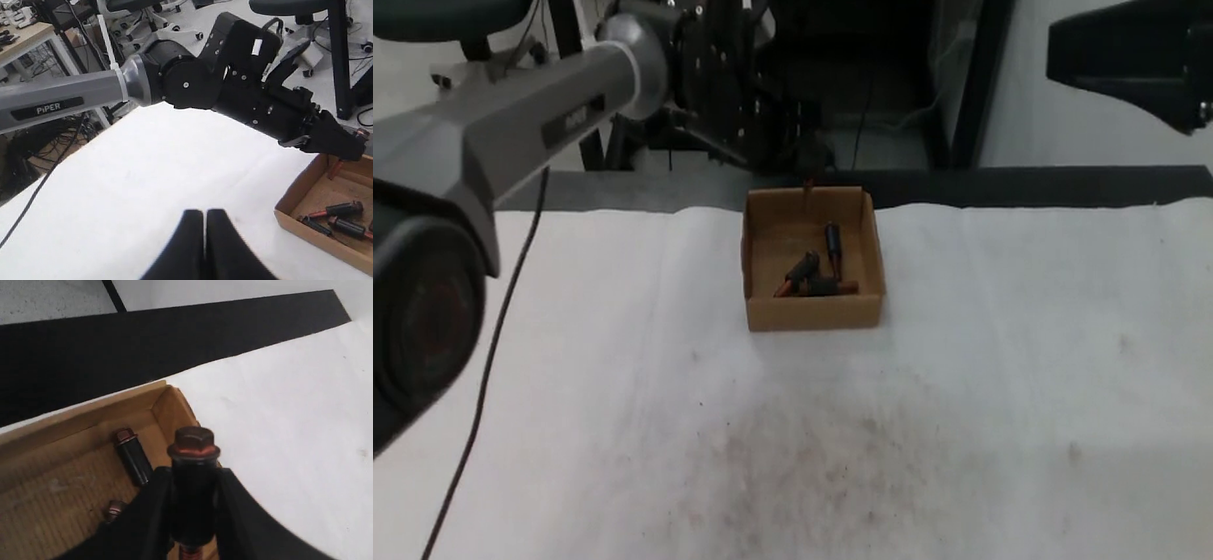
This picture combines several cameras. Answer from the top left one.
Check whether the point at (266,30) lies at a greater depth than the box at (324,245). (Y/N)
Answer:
N
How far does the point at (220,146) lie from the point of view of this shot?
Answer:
72 centimetres
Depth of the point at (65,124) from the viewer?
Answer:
218 centimetres
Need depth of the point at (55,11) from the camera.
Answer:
215 centimetres
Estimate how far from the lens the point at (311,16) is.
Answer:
210 centimetres
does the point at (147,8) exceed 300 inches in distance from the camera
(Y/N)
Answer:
N
